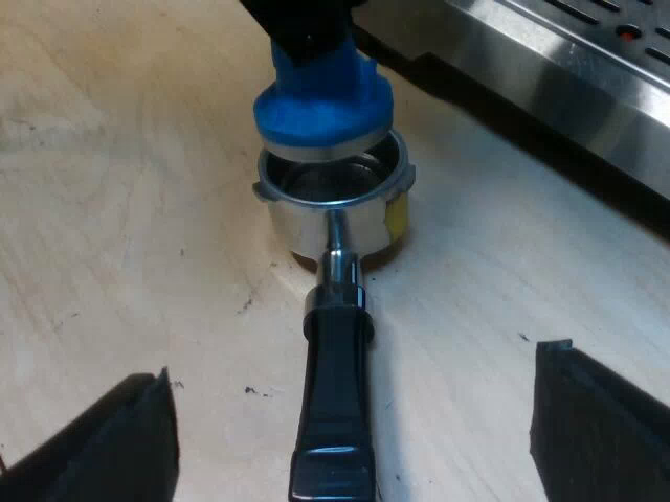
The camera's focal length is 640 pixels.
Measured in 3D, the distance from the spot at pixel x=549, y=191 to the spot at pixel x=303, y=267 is 0.12 meters.
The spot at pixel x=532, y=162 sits 0.30 meters from the camera.
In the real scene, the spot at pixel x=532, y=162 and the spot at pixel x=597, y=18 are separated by 0.07 meters, point to point.
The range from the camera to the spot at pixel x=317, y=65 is 0.21 meters.
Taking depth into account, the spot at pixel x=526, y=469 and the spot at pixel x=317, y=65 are 0.15 meters apart.
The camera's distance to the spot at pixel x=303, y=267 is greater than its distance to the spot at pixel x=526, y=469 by 0.06 meters.
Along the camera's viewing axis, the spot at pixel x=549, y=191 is 0.29 meters out.
